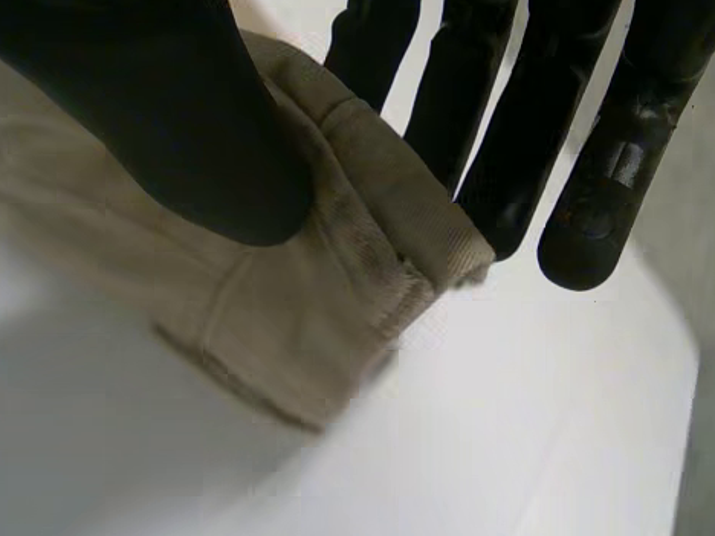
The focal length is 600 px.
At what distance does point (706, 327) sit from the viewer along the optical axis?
650 mm

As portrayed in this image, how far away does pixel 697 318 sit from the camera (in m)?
0.65

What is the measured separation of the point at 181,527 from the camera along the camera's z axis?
0.25m

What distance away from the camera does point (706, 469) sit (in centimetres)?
71.0

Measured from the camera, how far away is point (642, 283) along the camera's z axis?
0.61 meters

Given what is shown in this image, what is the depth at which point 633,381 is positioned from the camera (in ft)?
1.76

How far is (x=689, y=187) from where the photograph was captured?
24.05 inches

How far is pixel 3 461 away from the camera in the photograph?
21.5cm
